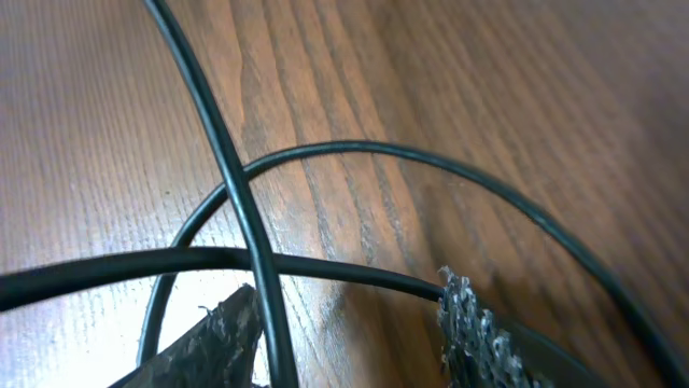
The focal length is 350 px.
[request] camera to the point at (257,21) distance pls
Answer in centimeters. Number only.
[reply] 16.3
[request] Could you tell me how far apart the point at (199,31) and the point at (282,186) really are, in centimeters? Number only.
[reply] 9.3
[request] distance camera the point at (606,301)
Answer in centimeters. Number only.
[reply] 11.1
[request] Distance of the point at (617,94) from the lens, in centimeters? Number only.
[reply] 12.6
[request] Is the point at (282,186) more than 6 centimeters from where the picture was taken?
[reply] yes
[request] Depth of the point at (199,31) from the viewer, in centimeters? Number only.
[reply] 16.9
